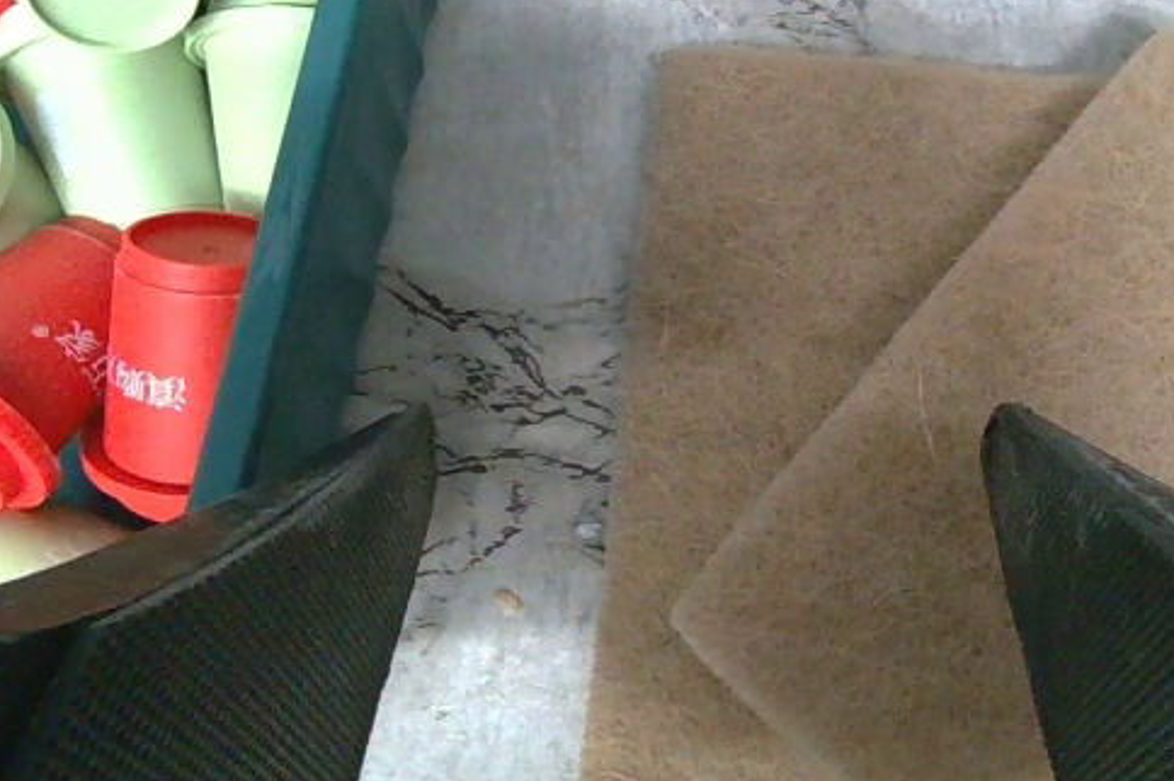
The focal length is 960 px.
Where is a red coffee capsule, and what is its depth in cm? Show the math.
Location: (180, 268)
Edges: (123, 501), (195, 212)
Size in pixels = √((195 - 123)² + (501 - 212)²) = 298 px
Real size ≈ 4.4 cm
Distance = focal length · real size / size in pixels = 960 · 4.4 / 298 = 14.2 cm
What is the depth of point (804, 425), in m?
0.172
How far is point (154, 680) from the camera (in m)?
0.076
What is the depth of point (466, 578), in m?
0.173
